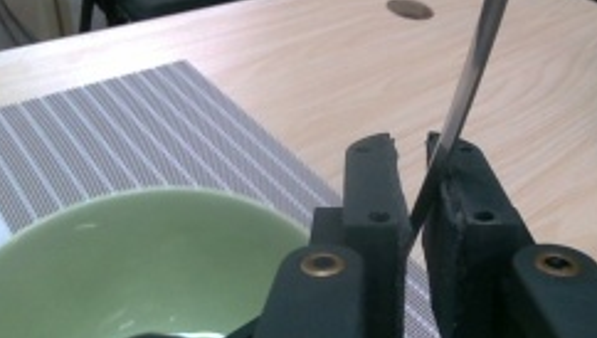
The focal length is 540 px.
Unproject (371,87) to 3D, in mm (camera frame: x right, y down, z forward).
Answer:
(57, -63, 408)

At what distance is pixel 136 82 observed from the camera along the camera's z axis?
0.384 meters

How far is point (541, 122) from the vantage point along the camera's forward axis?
39.6 centimetres

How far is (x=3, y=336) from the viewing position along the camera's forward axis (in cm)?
17.6

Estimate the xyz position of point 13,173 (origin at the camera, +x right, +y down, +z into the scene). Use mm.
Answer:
(-153, 2, 307)

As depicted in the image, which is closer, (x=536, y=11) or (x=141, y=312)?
(x=141, y=312)

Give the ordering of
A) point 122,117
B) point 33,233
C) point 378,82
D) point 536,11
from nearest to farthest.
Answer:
point 33,233, point 122,117, point 378,82, point 536,11

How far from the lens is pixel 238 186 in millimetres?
315

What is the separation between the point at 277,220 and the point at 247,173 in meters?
0.129

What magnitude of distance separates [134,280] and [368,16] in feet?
1.222

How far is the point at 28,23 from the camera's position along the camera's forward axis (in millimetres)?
1471

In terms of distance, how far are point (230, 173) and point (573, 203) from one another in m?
0.216

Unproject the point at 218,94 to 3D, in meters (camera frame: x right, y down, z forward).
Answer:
(-0.055, -0.052, 0.381)

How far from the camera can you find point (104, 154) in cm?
32.5

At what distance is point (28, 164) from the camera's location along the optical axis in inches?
12.33

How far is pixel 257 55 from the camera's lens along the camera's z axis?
1.401 ft

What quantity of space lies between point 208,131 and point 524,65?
29.4 cm

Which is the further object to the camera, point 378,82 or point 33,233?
point 378,82

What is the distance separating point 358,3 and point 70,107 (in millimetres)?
294

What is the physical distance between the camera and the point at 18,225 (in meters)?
0.280

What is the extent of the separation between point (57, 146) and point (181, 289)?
0.154 metres

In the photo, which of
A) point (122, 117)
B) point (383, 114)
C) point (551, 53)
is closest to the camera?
point (122, 117)
